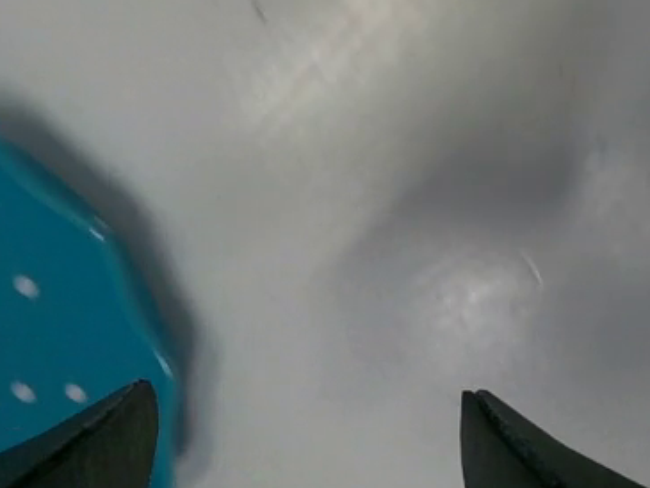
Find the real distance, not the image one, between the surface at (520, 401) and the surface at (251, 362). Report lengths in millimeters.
92 mm
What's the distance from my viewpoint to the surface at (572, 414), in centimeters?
21.7 cm
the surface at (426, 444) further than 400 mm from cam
Nope
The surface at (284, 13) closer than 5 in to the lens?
Nope
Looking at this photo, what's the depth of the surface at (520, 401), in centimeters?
22.0 cm
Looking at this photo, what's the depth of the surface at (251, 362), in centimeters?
24.2 cm
